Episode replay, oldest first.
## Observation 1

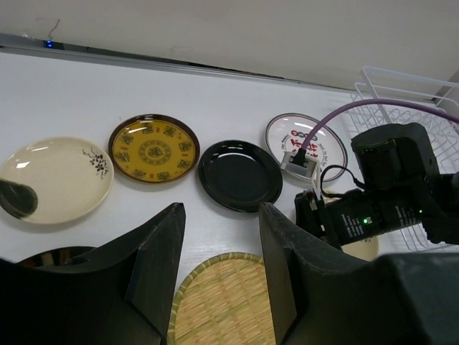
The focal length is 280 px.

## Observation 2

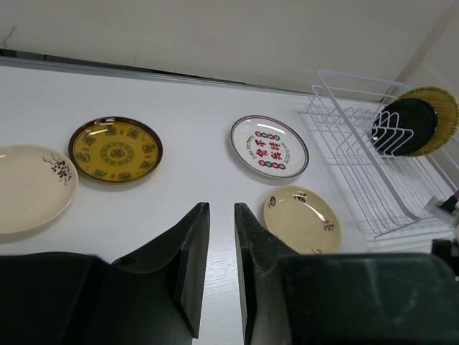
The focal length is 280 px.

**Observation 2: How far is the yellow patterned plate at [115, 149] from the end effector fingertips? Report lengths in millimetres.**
approximately 383 millimeters

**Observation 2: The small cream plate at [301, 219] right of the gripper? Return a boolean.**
true

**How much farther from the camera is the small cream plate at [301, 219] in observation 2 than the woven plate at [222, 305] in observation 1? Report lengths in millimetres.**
149 millimeters

